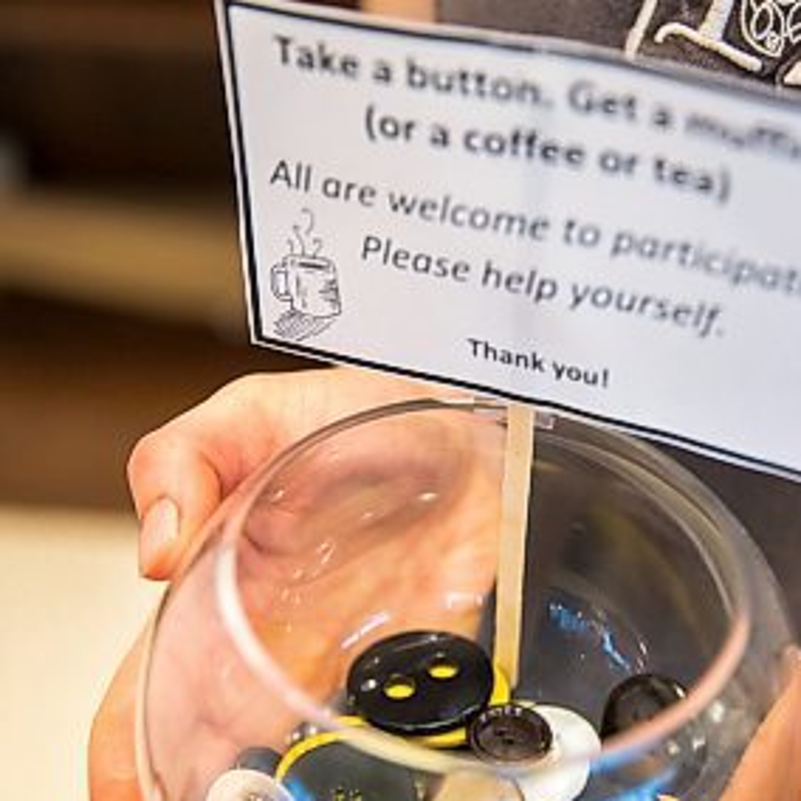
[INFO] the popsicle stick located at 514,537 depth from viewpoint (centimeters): 58.1
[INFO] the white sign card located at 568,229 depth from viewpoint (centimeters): 52.0
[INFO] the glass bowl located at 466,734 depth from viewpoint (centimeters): 58.0
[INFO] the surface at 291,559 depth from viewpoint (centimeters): 59.4
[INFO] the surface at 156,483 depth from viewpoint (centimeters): 60.7
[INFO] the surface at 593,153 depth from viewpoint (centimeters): 50.8
